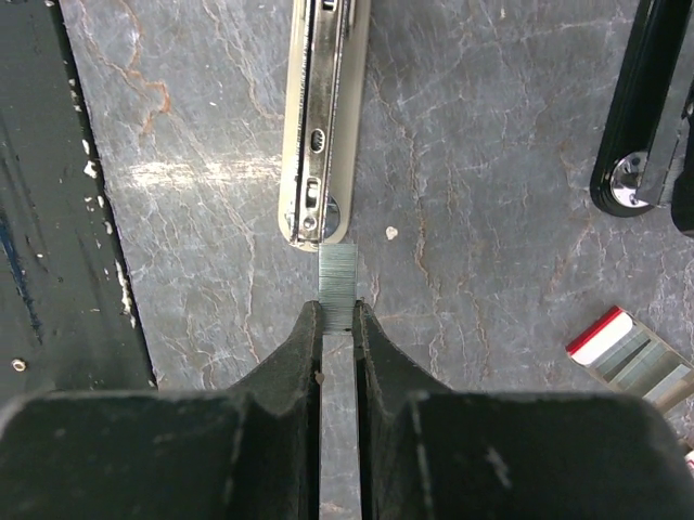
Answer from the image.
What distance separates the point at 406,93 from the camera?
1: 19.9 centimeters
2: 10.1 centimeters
1
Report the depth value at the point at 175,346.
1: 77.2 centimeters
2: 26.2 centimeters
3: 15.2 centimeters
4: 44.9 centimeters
2
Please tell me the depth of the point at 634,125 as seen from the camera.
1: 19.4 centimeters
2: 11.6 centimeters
1
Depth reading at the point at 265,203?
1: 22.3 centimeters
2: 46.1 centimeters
1
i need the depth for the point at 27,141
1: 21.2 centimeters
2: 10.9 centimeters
1
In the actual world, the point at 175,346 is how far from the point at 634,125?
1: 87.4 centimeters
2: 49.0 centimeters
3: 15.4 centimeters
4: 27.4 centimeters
4
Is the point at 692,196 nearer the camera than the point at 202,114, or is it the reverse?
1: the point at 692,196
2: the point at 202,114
1
